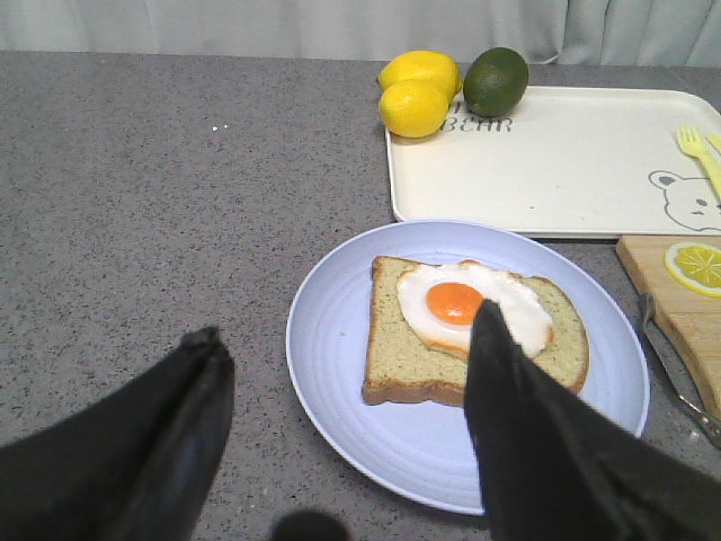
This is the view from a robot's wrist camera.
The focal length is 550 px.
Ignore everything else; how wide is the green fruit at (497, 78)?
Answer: around 66 mm
